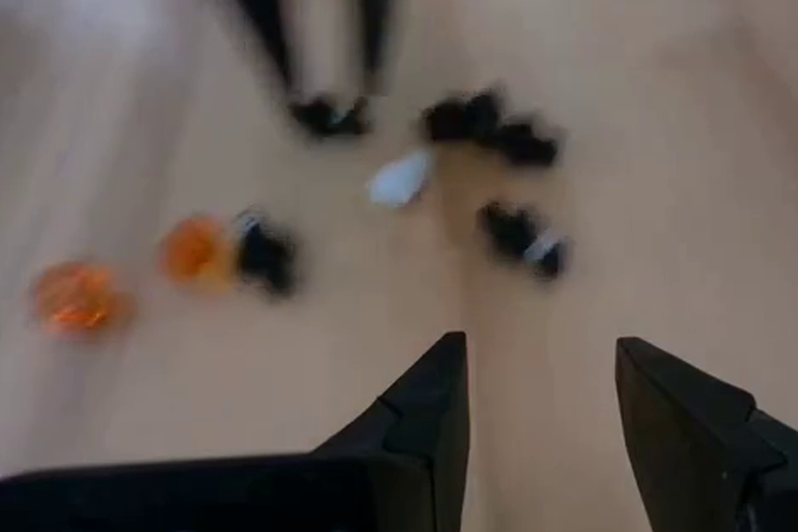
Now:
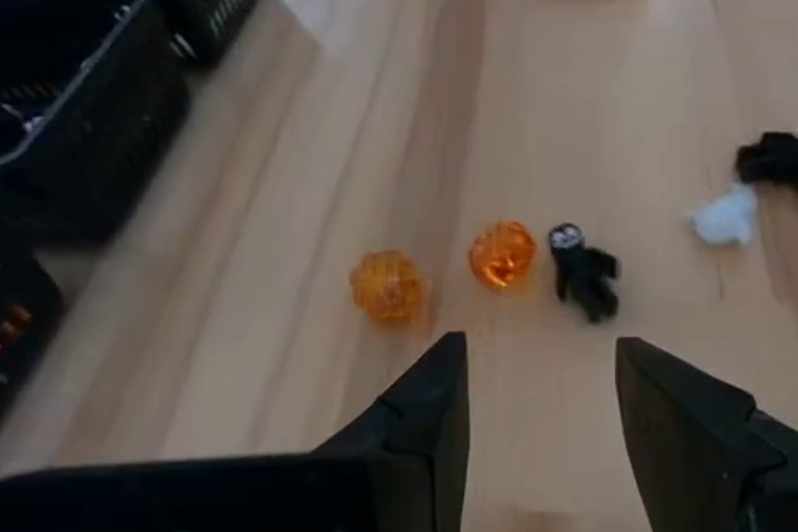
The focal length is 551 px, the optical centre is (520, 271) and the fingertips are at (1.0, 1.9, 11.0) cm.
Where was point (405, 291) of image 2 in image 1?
[98, 296]
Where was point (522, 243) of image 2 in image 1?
[211, 233]
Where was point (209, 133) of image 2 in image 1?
out of view
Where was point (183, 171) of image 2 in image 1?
out of view
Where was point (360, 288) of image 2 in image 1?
[47, 300]
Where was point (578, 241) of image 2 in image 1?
[258, 222]
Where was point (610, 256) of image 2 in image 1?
[292, 232]
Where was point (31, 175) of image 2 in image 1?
out of view
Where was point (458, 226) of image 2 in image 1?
[151, 225]
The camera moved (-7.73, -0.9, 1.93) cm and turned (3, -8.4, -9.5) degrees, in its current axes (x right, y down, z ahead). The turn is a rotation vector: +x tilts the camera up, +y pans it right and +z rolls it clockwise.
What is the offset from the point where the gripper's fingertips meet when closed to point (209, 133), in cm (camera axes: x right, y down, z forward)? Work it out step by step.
In image 1: out of view, so can't triangulate
Estimated depth ≈ 24.5 cm
Right of the camera ≈ -14.0 cm
Down from the camera ≈ -6.2 cm
Offset = (right, down, depth) - fingertips = (-14.0, -6.2, 24.5) - (1.0, 1.9, 11.0) = (-15.0, -8.1, 13.5) cm
Would closing now pinch that exact spot? no
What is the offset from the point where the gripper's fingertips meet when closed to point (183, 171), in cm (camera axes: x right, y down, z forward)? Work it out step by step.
In image 1: out of view, so can't triangulate
Estimated depth ≈ 23.2 cm
Right of the camera ≈ -14.4 cm
Down from the camera ≈ -4.2 cm
Offset = (right, down, depth) - fingertips = (-14.4, -4.2, 23.2) - (1.0, 1.9, 11.0) = (-15.4, -6.1, 12.2) cm
Would closing now pinch that exact spot? no
